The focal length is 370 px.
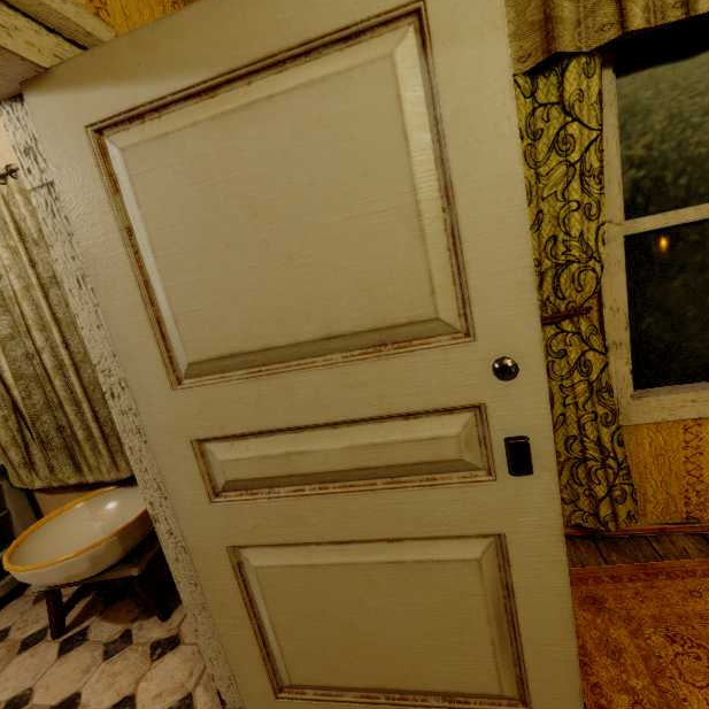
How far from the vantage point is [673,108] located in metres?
1.41

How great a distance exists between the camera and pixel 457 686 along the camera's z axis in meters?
1.11

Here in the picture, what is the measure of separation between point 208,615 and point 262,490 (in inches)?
23.1

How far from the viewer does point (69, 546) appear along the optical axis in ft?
6.68

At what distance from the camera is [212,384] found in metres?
1.02

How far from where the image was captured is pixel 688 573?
1517 millimetres

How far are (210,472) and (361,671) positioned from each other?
79 centimetres

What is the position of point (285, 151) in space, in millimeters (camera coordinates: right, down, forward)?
(-155, -457, 825)

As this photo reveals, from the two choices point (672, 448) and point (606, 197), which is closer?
point (606, 197)

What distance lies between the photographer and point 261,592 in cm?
117

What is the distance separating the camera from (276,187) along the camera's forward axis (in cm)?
85

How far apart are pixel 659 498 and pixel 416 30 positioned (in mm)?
2090

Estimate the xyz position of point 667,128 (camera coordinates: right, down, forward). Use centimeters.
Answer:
(123, -89, 143)

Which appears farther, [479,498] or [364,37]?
[479,498]

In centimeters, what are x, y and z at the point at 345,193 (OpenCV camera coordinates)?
(-2, -36, 82)

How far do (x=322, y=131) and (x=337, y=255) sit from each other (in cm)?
26

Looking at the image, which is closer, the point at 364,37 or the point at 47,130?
the point at 364,37

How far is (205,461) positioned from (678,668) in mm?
1692

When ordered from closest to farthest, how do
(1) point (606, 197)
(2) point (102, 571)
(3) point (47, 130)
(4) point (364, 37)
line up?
1. (4) point (364, 37)
2. (3) point (47, 130)
3. (1) point (606, 197)
4. (2) point (102, 571)

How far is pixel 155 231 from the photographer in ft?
3.07

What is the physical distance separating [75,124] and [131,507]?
2.09 metres

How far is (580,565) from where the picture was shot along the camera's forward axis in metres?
1.68

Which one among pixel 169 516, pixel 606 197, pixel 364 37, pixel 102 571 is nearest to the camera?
pixel 364 37
